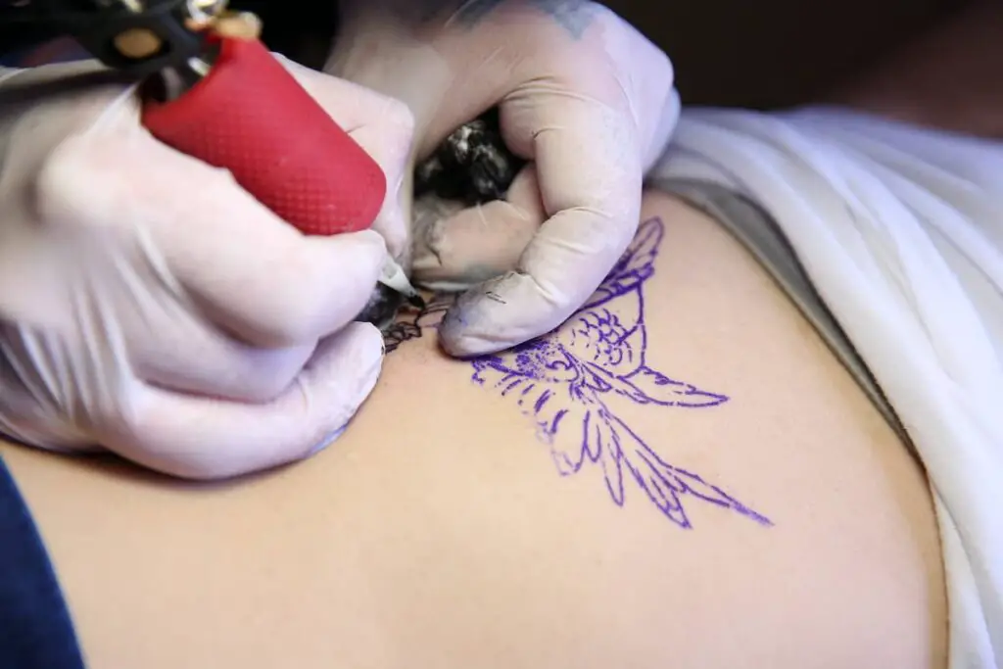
the red rubber grip width estimate = 2.5 cm
sensor-to-red rubber grip distance = 31.1 cm
